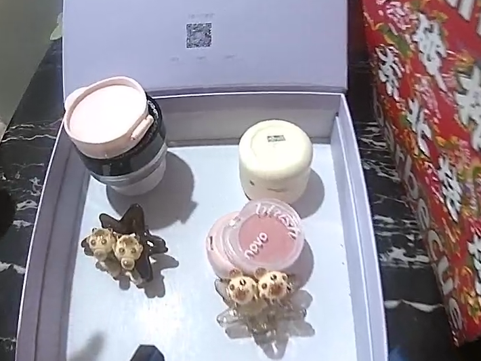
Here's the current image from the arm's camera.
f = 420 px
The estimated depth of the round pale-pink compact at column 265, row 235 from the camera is 274 millimetres.
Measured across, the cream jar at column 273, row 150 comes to 50 millimetres.
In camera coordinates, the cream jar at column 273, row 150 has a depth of 285 millimetres.
